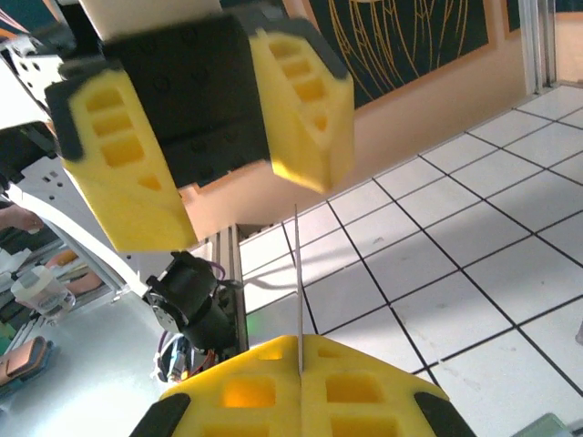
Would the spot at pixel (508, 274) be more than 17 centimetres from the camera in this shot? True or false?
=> True.
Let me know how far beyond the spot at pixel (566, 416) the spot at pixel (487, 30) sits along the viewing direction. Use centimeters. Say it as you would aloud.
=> Forty-one centimetres.
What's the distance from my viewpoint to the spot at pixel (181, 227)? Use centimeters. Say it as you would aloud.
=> Ten centimetres.
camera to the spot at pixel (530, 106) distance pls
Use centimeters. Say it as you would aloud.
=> Sixty-seven centimetres.
